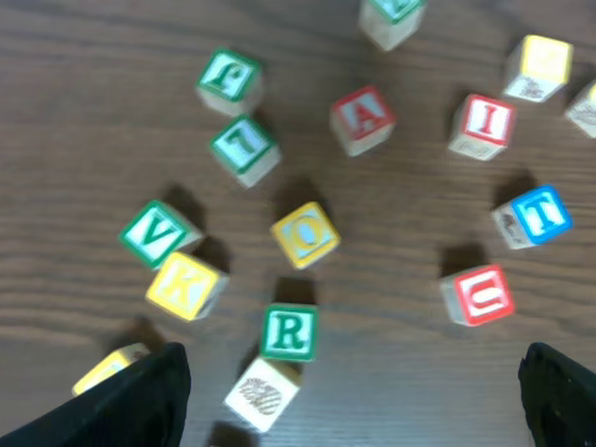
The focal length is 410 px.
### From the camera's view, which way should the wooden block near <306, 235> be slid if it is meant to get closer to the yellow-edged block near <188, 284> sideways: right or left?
left

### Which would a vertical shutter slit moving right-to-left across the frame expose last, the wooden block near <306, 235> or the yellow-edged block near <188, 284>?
the yellow-edged block

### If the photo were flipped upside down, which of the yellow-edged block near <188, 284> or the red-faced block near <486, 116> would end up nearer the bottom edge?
the red-faced block

